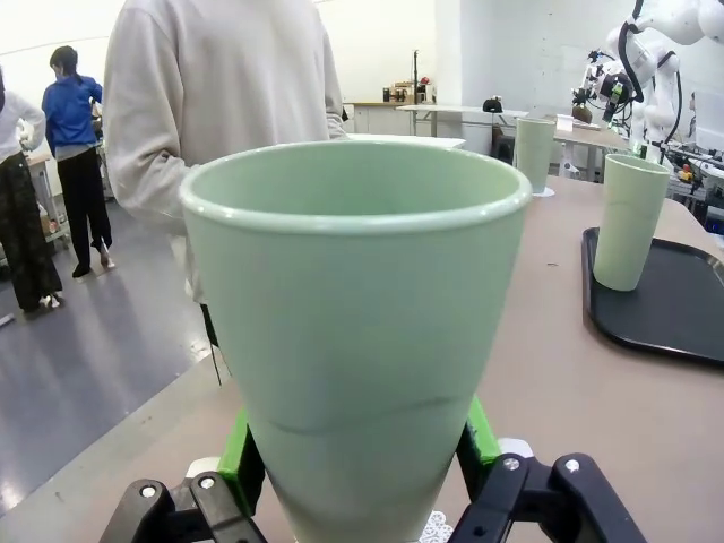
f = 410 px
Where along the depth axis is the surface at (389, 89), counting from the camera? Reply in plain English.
The surface at (389, 89) sits about 4372 millimeters away.

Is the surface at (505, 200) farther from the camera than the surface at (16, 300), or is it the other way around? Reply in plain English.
The surface at (16, 300), by depth.

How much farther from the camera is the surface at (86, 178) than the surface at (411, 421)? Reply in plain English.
Looks like 2210 millimeters.

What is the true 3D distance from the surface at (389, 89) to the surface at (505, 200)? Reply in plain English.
4817 millimeters or so.

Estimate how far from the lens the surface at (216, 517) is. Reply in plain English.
About 77 millimeters.

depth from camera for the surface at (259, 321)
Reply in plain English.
Looks like 65 millimeters.

